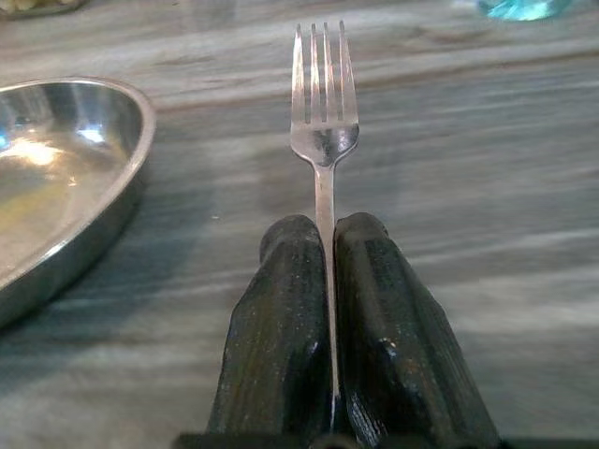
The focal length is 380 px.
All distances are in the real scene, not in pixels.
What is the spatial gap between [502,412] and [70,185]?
0.546ft

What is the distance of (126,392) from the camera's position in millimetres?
90

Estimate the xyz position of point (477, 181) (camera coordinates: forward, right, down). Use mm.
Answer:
(130, 63, -13)

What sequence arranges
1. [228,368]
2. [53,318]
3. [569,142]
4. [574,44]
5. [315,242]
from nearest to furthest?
[228,368]
[315,242]
[53,318]
[569,142]
[574,44]

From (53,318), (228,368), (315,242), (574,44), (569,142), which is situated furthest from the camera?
(574,44)

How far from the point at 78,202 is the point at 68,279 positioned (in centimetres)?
4.5

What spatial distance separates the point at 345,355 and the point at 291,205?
0.218ft

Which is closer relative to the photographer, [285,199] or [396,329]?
[396,329]

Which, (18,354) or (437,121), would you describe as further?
(437,121)

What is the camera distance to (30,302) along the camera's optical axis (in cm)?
10.5

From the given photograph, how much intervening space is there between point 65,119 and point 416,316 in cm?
17.6

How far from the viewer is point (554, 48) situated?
0.642 feet

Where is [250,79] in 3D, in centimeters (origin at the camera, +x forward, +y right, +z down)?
(21.0, -2.7, -7.8)

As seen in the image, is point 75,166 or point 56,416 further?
point 75,166

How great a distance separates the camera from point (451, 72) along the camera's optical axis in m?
0.191

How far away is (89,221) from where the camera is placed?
106 millimetres

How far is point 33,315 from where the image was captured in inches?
4.39

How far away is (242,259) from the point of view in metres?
0.115

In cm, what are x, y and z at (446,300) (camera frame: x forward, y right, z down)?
(9.3, 3.7, 2.0)

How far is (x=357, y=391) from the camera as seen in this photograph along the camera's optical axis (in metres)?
0.068

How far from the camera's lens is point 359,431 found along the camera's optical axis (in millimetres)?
67

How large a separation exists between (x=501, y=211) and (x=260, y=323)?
9.3 cm

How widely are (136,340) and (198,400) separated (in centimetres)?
2.8
